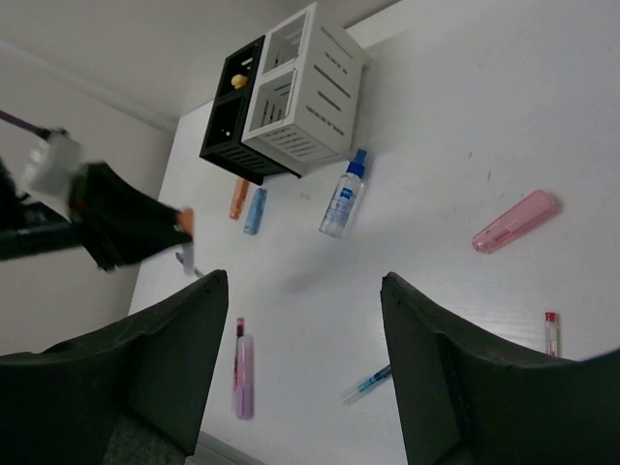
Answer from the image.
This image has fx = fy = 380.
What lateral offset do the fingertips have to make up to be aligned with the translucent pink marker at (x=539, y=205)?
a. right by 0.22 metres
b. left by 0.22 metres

a

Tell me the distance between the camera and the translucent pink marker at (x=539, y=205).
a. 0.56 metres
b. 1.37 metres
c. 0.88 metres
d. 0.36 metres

d

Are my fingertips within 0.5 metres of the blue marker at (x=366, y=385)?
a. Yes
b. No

a

